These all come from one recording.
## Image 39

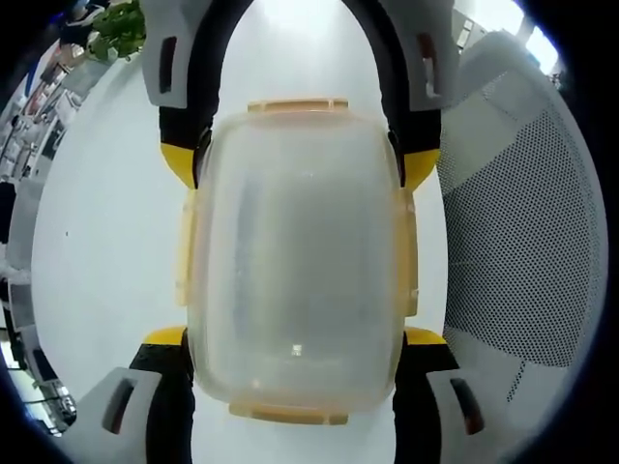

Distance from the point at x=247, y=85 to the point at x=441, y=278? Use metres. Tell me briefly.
About 0.30 m.

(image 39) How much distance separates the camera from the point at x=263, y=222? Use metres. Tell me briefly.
About 0.13 m.

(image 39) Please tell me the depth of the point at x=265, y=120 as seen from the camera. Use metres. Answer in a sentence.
It's about 0.14 m away.

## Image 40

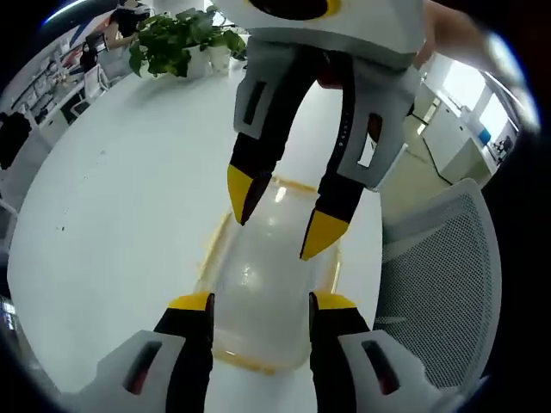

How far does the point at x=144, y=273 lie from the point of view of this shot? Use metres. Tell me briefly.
Somewhere near 0.19 m.

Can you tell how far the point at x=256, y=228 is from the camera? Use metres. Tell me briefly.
Somewhere near 0.23 m.

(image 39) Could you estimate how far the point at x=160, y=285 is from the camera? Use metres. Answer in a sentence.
I'd say 0.16 m.

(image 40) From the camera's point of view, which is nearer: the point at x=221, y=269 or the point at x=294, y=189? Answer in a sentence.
It's the point at x=221, y=269.

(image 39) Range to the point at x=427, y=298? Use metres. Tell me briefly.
About 0.14 m.

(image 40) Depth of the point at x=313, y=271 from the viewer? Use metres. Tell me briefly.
Roughly 0.21 m from the viewpoint.

